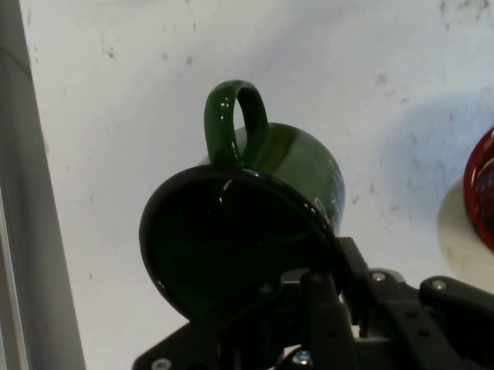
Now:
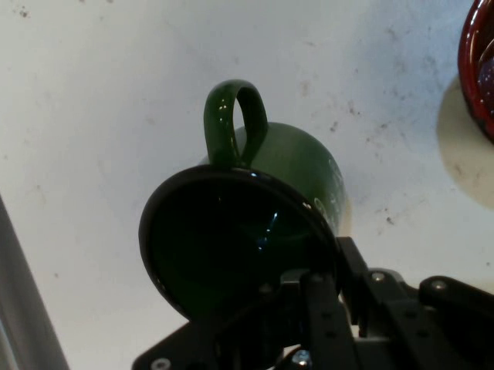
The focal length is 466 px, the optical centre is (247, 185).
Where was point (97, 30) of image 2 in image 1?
[174, 83]
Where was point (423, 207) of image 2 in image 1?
[417, 278]
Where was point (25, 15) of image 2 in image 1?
[113, 56]
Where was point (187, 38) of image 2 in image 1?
hidden
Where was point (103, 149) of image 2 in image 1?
[156, 179]
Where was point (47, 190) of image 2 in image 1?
[98, 203]
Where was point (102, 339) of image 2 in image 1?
[118, 341]
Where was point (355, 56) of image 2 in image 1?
[382, 149]
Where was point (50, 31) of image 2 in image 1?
[133, 74]
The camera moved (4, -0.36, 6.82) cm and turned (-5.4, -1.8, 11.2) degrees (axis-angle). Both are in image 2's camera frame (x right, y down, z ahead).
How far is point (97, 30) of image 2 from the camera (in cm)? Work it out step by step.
Match in image 1: (174, 83)
Lens distortion: small
Corrected for the turn = (174, 83) rotated by (5.4, 1.8, -11.2) degrees = (164, 52)
Shift in x = 164 − 97 = 67 px
Pixels from centre = 164 − 247 = -83 px
Depth = (focal length × move right − pixels from centre × move ahead) / shift = (466 × 4 − (-83) × 6.82) / 67 = (1864 − (-566.06)) / 67 = 2430.06 / 67 = 36.3 cm
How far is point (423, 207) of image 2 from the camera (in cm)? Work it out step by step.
Match in image 1: (417, 278)
Lens distortion: small
Corrected for the turn = (417, 278) rotated by (5.4, 1.8, -11.2) degrees = (442, 198)
Shift in x = 442 − 423 = 19 px
Pixels from centre = 442 − 247 = 195 px
Depth = (focal length × move right − pixels from centre × move ahead) / shift = (466 × 4 − 195 × 6.82) / 19 = (1864 − 1329.9) / 19 = 534.1 / 19 = 28.1 cm
